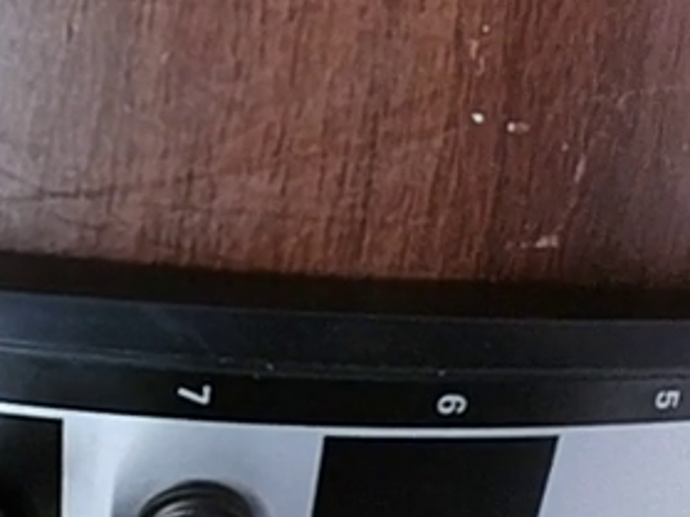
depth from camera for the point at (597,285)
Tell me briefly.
About 0.121m from the camera.
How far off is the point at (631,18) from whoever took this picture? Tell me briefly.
Estimated at 0.110m.
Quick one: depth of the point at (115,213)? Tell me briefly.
0.106m.
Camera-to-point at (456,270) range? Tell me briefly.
The point at (456,270) sits about 0.116m away.
